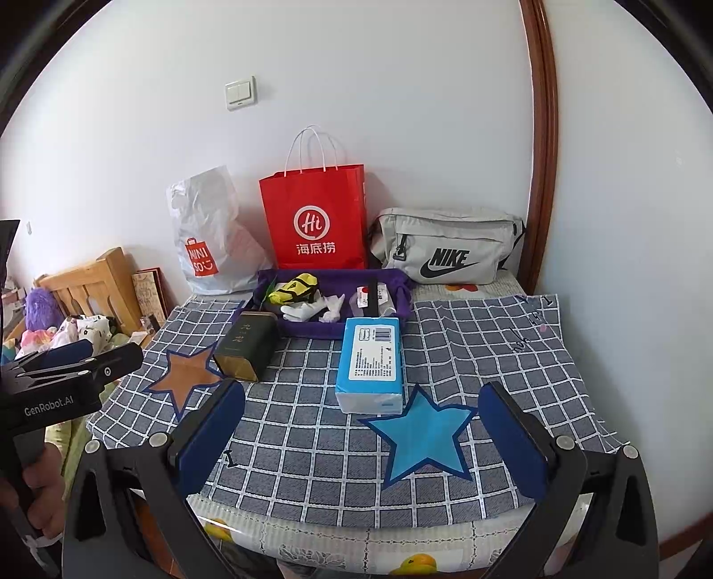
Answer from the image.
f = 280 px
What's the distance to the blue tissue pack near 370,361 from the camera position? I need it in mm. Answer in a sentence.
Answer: The camera is separated from the blue tissue pack near 370,361 by 386 millimeters.
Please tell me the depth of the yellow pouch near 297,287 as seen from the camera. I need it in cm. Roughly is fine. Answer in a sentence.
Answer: Along the camera's viewing axis, the yellow pouch near 297,287 is 56 centimeters out.
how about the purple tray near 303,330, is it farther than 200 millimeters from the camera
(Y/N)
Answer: Y.
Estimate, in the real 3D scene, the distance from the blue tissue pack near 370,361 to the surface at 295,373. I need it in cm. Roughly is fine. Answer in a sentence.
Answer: Between the blue tissue pack near 370,361 and the surface at 295,373, the distance is 14 centimeters.
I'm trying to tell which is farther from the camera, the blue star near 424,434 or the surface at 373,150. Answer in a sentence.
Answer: Looking at the blue star near 424,434 and the surface at 373,150, the one further back is the surface at 373,150.
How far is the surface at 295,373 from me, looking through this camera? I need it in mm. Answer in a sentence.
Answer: Looking through the camera, the surface at 295,373 is about 443 millimeters away.
